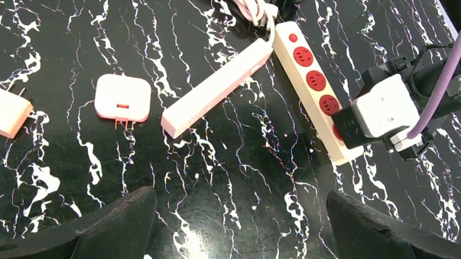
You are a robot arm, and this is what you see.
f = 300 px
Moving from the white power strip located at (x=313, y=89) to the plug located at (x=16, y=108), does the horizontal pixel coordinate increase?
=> No.
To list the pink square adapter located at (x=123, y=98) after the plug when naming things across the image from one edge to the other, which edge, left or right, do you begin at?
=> Left.
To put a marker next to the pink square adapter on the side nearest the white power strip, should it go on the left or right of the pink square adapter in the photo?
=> Right.
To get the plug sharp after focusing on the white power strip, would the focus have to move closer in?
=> Yes.
